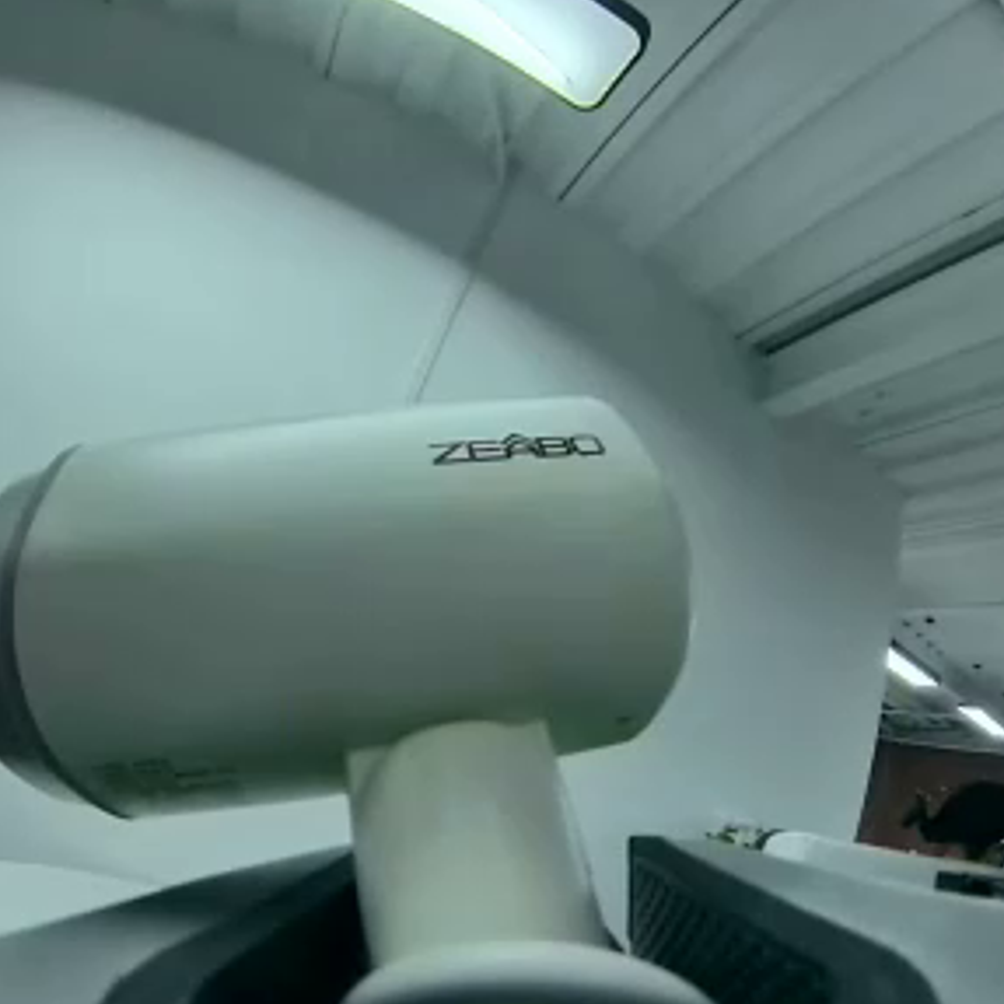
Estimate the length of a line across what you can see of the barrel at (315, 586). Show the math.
Actual size: about 7.3 cm
Endpoints: (297, 424), (339, 786)
Size in pixels = sqrt((339 - 297)^2 + (786 - 424)^2) = 364 px
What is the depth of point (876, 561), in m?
1.649
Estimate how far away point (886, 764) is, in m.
3.744
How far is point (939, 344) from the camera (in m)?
1.019
